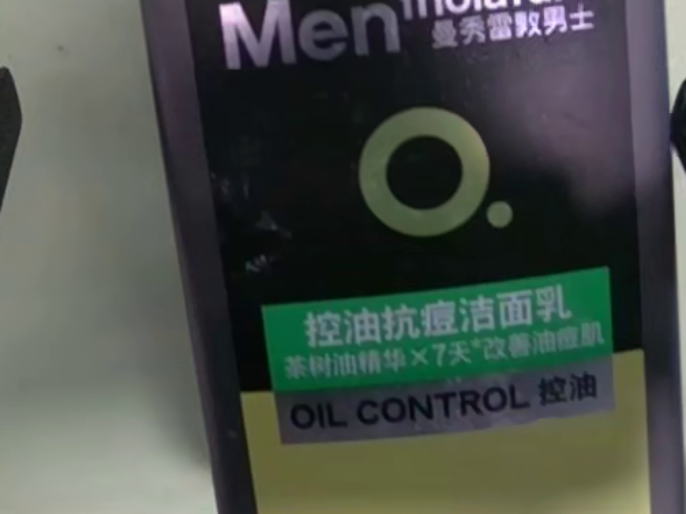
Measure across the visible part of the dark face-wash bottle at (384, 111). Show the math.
Actual span ~ 6.2 cm
Endpoints: (162, 131), (666, 87)
Span in the image = sqrt((666 - 162)**2 + (131 - 87)**2) = 506 px
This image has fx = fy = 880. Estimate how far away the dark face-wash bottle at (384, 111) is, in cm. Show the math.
Depth = focal length * actual span / span in the image = 880 * 6.2 / 506 = 10.8 cm
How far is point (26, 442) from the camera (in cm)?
15.4
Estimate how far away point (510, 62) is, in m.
0.10
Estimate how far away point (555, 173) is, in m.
0.11
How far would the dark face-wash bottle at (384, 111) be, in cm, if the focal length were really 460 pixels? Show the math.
Depth = focal length * actual span / span in the image = 460 * 6.2 / 506 = 5.6 cm
